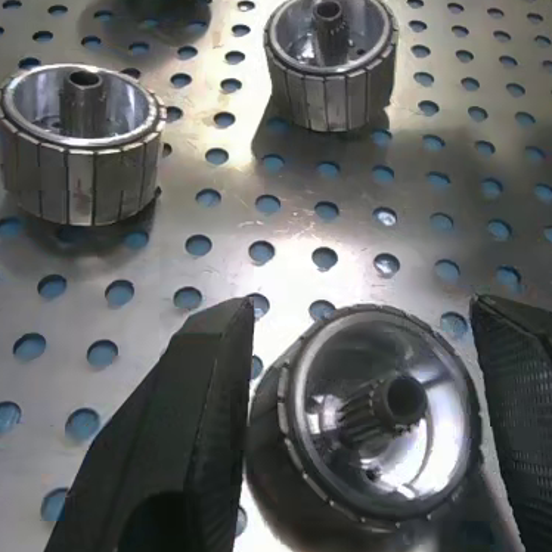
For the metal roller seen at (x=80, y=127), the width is 3.4 cm.
